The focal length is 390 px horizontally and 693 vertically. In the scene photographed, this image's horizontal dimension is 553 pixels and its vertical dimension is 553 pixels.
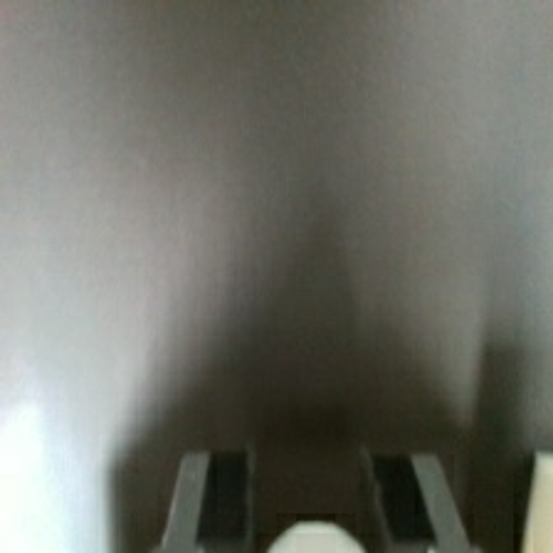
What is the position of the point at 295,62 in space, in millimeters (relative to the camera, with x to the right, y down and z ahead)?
(3, -27, 88)

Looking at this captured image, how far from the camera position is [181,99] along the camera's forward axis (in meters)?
0.090

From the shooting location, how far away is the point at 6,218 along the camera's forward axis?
0.308 feet

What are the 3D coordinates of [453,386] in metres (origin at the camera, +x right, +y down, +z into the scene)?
(0.046, 0.017, 0.103)

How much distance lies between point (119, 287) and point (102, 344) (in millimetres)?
10

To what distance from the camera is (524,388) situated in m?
0.104

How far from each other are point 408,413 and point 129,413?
7.4 cm

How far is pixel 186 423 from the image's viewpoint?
0.104 meters

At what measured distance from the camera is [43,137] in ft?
0.297

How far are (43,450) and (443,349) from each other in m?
0.107

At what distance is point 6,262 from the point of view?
96mm

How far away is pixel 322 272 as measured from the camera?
97mm

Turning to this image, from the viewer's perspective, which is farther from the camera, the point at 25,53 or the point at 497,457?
the point at 497,457

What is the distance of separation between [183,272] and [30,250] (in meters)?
0.037

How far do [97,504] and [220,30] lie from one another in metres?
0.079

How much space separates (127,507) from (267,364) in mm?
46

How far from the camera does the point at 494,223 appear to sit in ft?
0.314

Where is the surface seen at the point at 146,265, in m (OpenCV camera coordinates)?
(-0.033, -0.001, 0.097)

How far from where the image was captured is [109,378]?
102 millimetres
